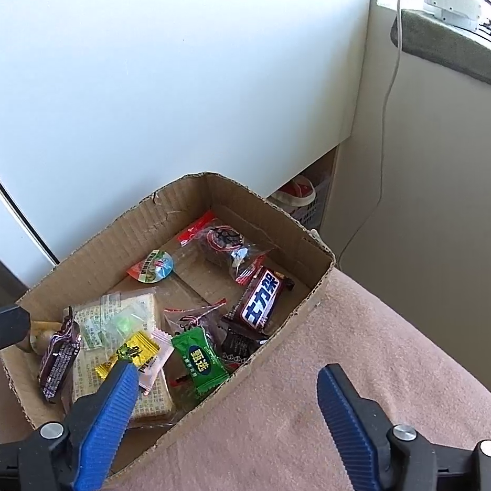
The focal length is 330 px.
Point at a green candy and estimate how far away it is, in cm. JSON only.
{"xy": [200, 362], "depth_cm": 23.3}
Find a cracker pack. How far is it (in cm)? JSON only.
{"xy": [123, 320], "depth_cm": 25.1}
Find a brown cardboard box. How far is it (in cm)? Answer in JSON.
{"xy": [302, 246], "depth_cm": 27.0}
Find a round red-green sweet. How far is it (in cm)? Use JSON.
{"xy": [151, 266], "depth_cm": 30.5}
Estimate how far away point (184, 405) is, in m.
0.246
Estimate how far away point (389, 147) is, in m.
0.528
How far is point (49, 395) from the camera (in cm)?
22.8
